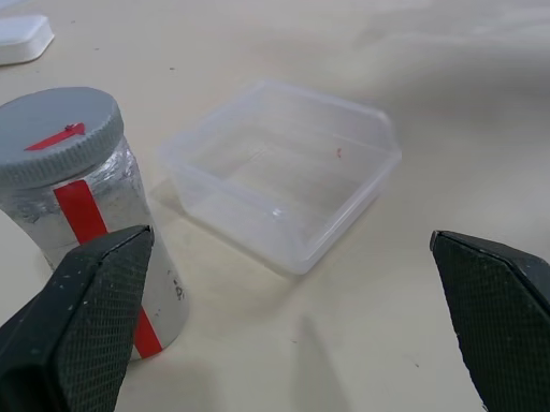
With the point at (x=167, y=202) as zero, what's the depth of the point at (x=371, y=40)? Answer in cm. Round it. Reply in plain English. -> 17 cm, approximately.
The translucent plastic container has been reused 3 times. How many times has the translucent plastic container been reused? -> It has been reused 3 times.
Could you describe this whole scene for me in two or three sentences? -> A jar with a grey lid and a red stripe stands on a pale surface beside an open, empty translucent plastic container. Two dark, textured gripper fingers reach in from the lower left and the right, with the left one partly in front of the jar. Part of a white object shows at the upper left edge.
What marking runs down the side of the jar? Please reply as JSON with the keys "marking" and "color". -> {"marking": "stripe", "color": "red"}
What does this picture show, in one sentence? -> It shows a gripper's dark fingers near a grey-lidded jar and a clear plastic container on a pale surface.
